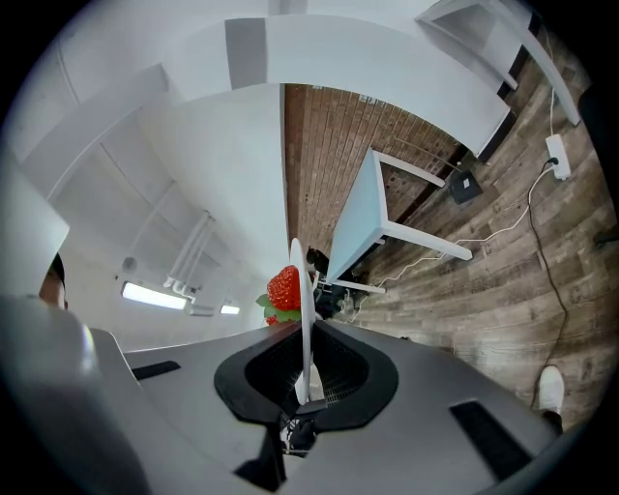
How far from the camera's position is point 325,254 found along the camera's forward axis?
2762 millimetres

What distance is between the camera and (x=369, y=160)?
892mm

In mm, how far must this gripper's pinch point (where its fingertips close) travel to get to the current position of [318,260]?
1981

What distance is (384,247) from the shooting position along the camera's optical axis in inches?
74.12

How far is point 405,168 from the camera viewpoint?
947mm

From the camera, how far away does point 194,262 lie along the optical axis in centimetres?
187.2

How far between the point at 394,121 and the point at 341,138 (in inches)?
15.87

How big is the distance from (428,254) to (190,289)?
338.1 cm

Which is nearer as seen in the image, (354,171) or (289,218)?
(354,171)

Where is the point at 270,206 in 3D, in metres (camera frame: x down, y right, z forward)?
(-0.489, -0.475, 1.670)

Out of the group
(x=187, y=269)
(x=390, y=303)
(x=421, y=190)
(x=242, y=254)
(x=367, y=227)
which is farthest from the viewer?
(x=242, y=254)

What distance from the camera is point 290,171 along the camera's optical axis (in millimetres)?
1334

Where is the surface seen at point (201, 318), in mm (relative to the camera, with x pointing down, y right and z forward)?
(1571, -2381, 2571)

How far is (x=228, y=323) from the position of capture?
379.3 cm

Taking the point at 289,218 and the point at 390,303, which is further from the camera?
the point at 289,218

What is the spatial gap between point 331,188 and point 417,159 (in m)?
0.82

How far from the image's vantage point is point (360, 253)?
0.88m

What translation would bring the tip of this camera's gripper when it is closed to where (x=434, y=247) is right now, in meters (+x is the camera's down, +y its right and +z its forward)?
(-0.049, 0.670, 0.527)

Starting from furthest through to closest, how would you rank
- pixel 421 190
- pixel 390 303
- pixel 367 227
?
pixel 390 303
pixel 421 190
pixel 367 227

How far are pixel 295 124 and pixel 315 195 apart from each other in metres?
0.76

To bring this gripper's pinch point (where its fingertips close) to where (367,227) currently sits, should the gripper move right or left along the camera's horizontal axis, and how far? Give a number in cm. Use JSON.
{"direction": "right", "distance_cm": 30.3}

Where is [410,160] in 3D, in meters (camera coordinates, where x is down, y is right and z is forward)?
(-0.702, 0.807, 0.927)

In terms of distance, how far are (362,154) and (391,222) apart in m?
0.75

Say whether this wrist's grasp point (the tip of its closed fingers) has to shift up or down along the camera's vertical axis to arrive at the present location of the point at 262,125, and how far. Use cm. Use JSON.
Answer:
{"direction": "up", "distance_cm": 93.9}

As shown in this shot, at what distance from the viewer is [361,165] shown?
1.11 meters

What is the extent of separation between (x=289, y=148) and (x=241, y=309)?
5069 millimetres

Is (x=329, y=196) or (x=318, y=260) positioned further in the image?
(x=318, y=260)
